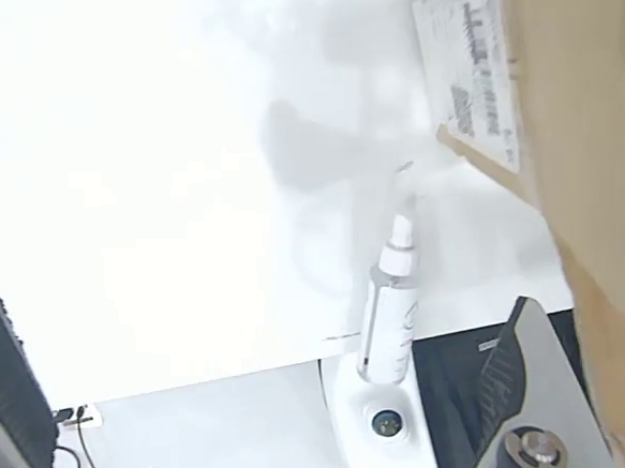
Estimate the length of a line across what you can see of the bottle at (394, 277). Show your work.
True size ≈ 13.9 cm
Edges: (380, 384), (404, 206)
Apparent size = √((404 - 380)² + (384 - 206)²) = 180 px
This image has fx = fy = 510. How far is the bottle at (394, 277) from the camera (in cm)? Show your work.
Distance from the camera = focal length × true size / apparent size = 510 × 13.9 / 180 = 39.4 cm
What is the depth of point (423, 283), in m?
0.403
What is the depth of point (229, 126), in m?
0.354
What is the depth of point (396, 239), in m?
0.360
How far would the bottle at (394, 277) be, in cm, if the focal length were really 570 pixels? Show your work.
Distance from the camera = focal length × true size / apparent size = 570 × 13.9 / 180 = 44.0 cm
